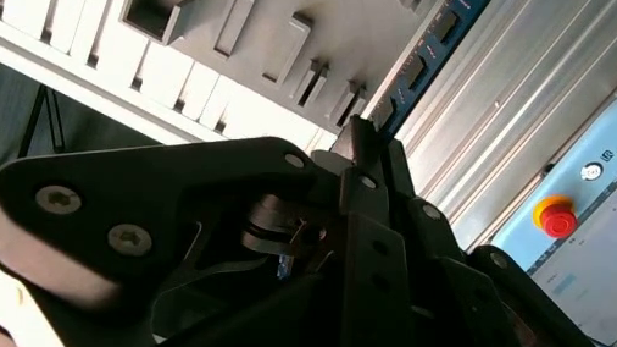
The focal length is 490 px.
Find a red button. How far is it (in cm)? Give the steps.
Pixel: (559, 219)
Endpoints: (541, 225), (574, 216)
Apparent size = sqrt((574 - 541)**2 + (225 - 216)**2) = 34 px
Physical size ~ 2.8 cm
Distance = focal length * physical size / apparent size = 490 * 2.8 / 34 = 40.4 cm
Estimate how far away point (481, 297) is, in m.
0.096
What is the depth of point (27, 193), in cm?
7.4
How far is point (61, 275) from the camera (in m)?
0.070
